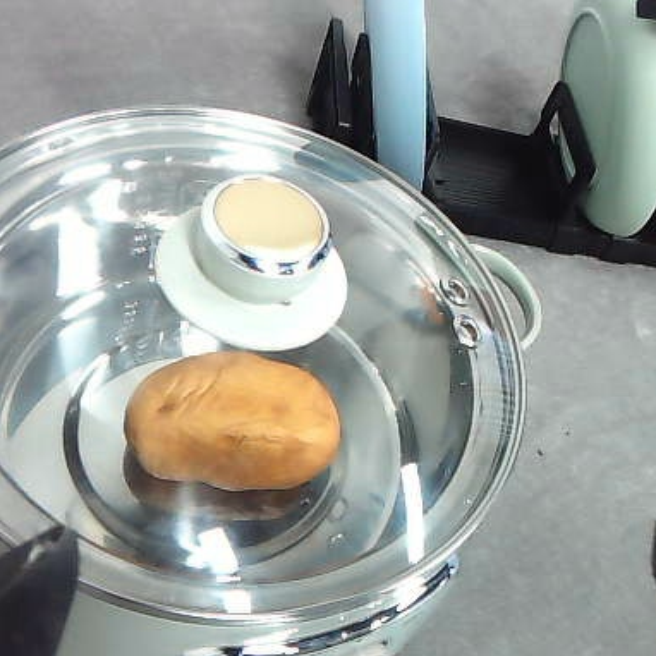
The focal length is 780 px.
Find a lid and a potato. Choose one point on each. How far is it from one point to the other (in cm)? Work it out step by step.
Lid: pixel (42, 299), depth: about 34.8 cm
Potato: pixel (222, 419), depth: about 33.1 cm
Difference in the image plane: about 9.8 cm
Depth difference = 34.8 - 33.1 = 1.7 cm
Distance = sqrt(difference in the image plane^2 + depth difference^2) = sqrt(9.8^2 + 1.7^2) = 9.9 cm
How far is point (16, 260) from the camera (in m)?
0.324
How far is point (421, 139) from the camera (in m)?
0.479
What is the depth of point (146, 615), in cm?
24.1
